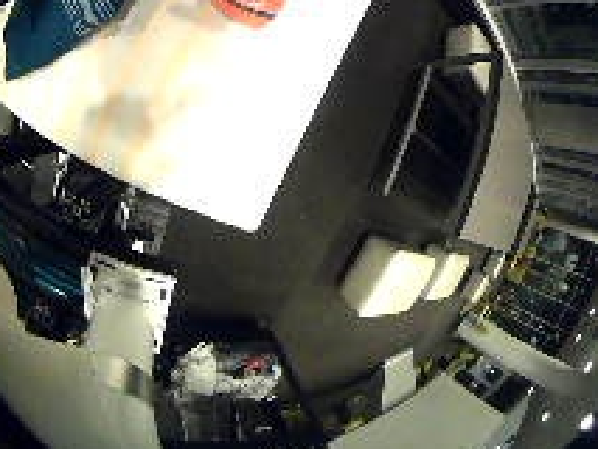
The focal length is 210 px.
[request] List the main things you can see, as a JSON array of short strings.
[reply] ["bright white surface", "orange object with dark lines", "blue item with white markings", "pale blocky objects", "dark panel with a light edge", "crumpled whitish item", "white plate-like part with dark holes"]
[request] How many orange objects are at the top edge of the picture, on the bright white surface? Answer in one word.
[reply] One
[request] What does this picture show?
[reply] It is a tilted, wide-angle view of a cluttered indoor workspace, with a bright white surface at the top left, a dark area in the middle and equipment around the edges.
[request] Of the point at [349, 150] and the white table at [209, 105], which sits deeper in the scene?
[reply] The point at [349, 150]
